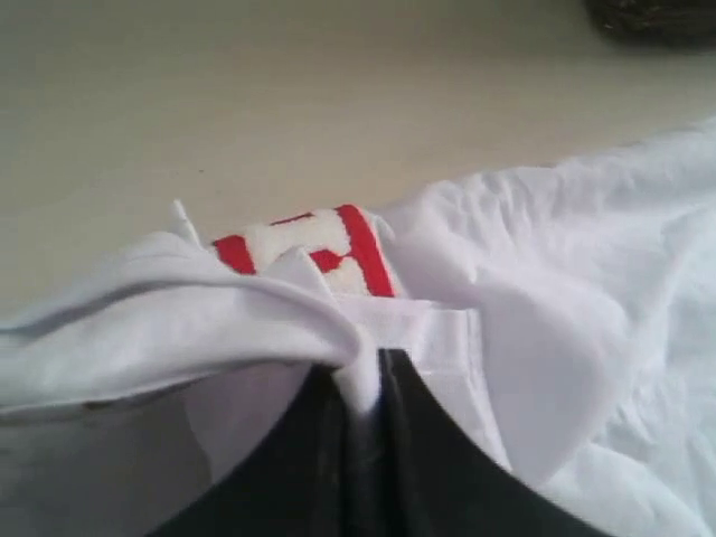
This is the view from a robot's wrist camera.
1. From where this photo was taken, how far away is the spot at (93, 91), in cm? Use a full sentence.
The camera is separated from the spot at (93, 91) by 30.3 cm.
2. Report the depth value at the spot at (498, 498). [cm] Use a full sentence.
The depth of the spot at (498, 498) is 6.5 cm.
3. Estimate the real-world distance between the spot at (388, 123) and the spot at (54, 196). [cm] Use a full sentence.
The distance of the spot at (388, 123) from the spot at (54, 196) is about 18.0 cm.
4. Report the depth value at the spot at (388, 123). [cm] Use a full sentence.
The image puts the spot at (388, 123) at a depth of 32.0 cm.
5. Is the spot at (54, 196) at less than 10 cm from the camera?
nope
